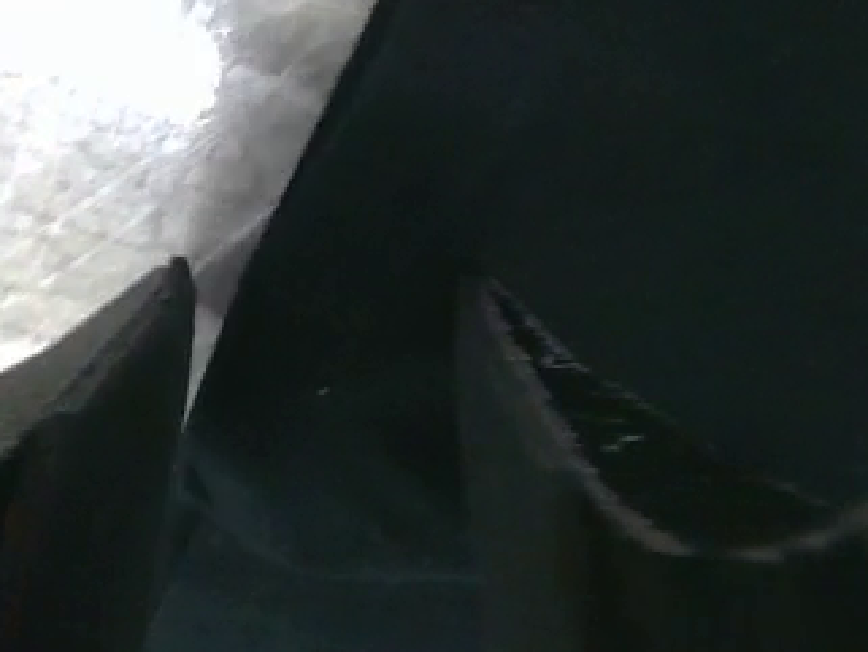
The z-distance from the camera to the black cloth at [858, 174] is 14.4 centimeters.
The left/right displacement of the black cloth at [858, 174] relative to the tool tip is 7.3 centimeters to the right.
